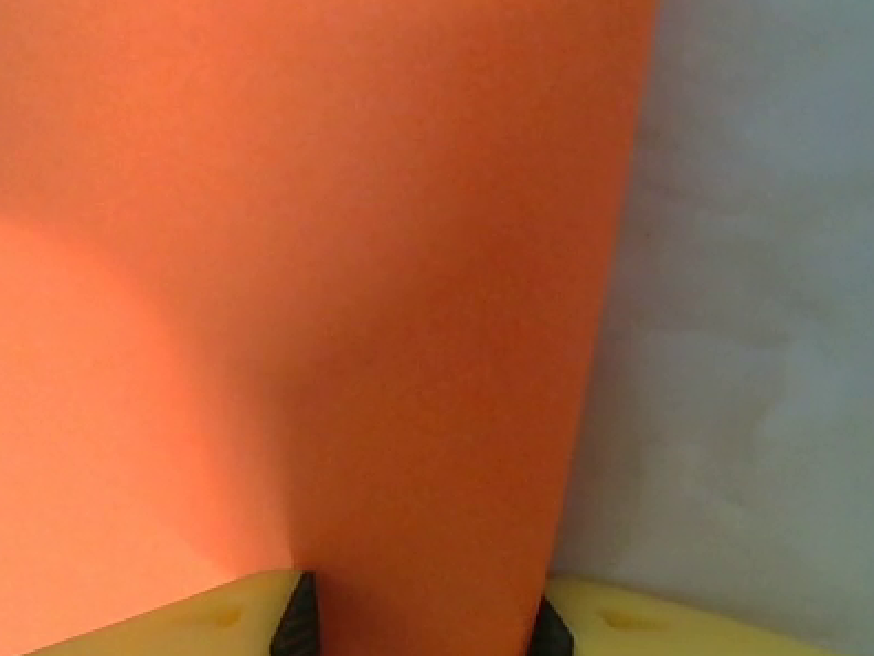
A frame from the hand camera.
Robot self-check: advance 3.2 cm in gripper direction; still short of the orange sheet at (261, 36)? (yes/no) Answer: No
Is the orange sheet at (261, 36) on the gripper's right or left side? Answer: Left.
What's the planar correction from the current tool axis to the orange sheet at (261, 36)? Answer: 1.5 cm left, 5.8 cm up.
